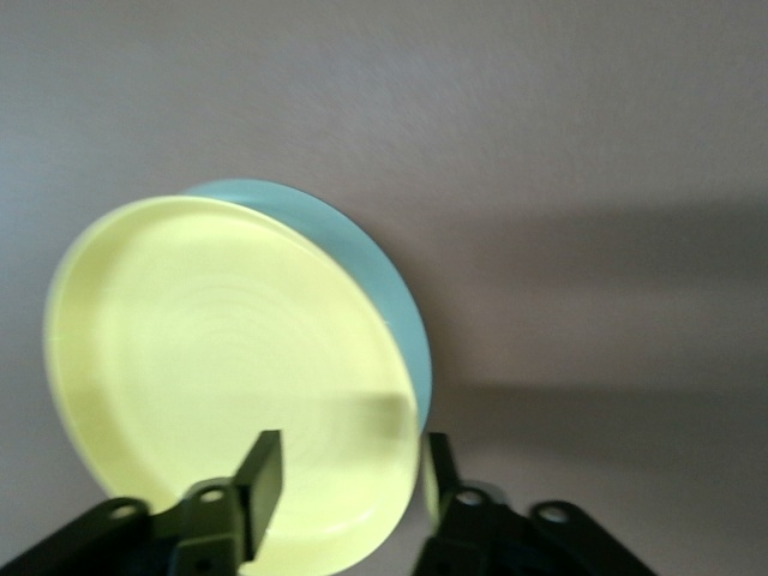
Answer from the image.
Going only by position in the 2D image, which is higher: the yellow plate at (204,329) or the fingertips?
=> The yellow plate at (204,329) is higher in the 2D image.
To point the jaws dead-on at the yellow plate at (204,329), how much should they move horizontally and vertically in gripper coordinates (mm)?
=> You'd move 75 mm left and 34 mm up.
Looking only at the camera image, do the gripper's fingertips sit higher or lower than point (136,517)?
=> In the camera image, the gripper's fingertips appear higher than point (136,517).
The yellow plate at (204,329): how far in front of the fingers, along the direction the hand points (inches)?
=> That'd be 2.4 in.
